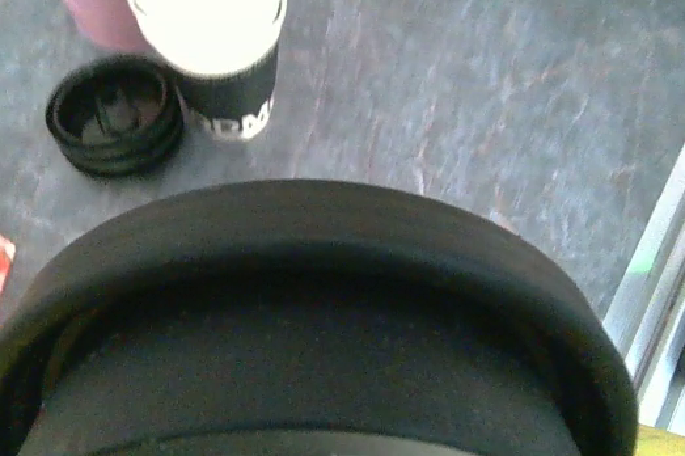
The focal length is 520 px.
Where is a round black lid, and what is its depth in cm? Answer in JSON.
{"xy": [114, 123], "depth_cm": 36.4}
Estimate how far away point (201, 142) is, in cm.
39.3
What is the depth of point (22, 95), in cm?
41.0
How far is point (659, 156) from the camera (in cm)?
38.5
